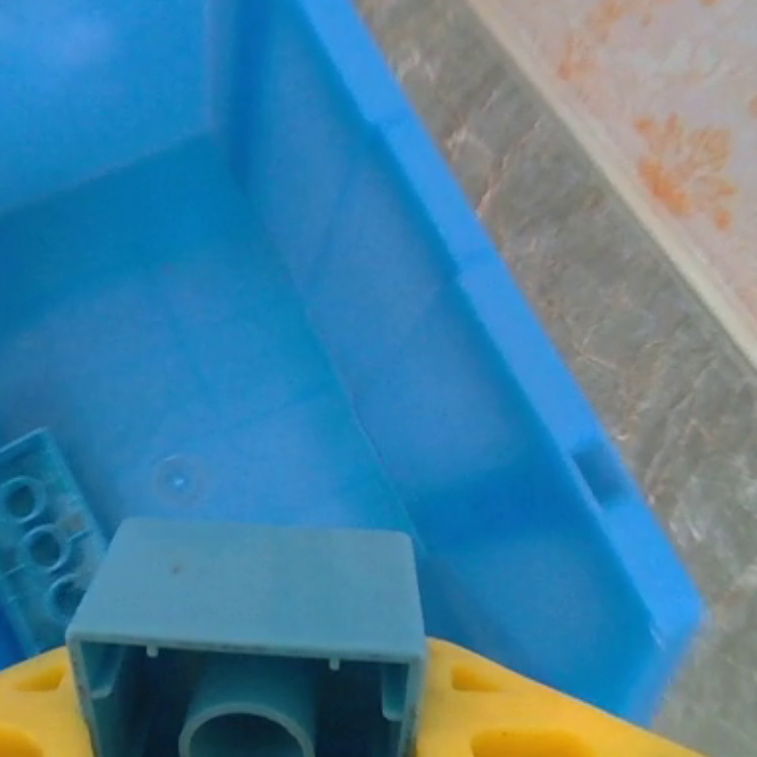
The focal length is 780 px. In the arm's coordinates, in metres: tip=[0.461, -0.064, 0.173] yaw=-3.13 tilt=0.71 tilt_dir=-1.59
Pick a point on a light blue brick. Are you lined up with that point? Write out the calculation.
Light blue brick: at (248, 609)
Where the gripper would land if it went straight down: (268, 685)
Error right in the picture ≈ -0.003 m
Error up in the picture ≈ 0.009 m
Picture right, in the arm's axes = (cos(yaw), sin(yaw)) = (cos(-3.13), sin(-3.13)) = (-1.000, -0.012)
Picture up, in the arm's axes = (-sin(yaw), cos(yaw)) = (0.012, -1.000)
Move = error right * picture right + error up * picture up = -0.003 * (-1.000, -0.012) + 0.009 * (0.012, -1.000) = (0.003, -0.009) m
Target = tip + move = (0.461, -0.064) + (0.003, -0.009) = (0.464, -0.073) m
Distance to move = sqrt(0.003^2 + (-0.009)^2) = 0.009 m
Lined up (within 0.02 m)? 0.009 < 0.02, so yes
